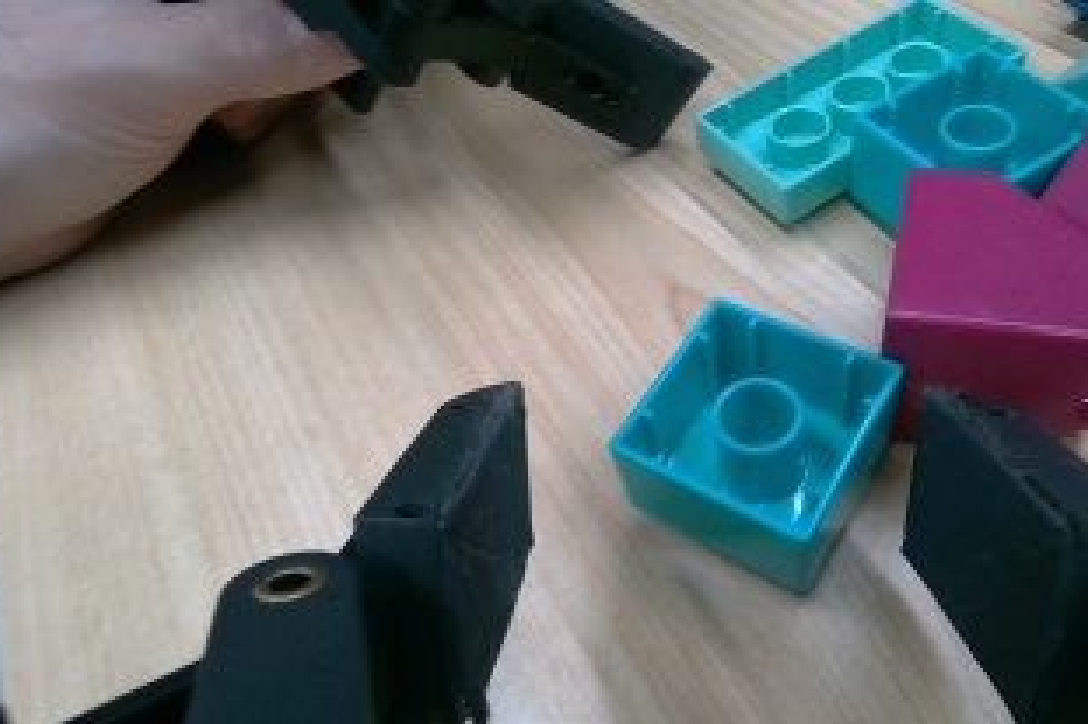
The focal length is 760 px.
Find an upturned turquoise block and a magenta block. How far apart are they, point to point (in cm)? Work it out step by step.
Upturned turquoise block: pixel (760, 435), depth ≈ 11.9 cm
Magenta block: pixel (1009, 295), depth ≈ 10.4 cm
Difference across the image ≈ 3.8 cm
Depth difference = 11.9 − 10.4 = 1.5 cm
Distance = √(difference across the image² + depth difference²) = √(3.8² + 1.5²) = 4.1 cm
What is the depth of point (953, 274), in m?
0.108
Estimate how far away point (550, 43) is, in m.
0.152
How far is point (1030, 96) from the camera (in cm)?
14.2
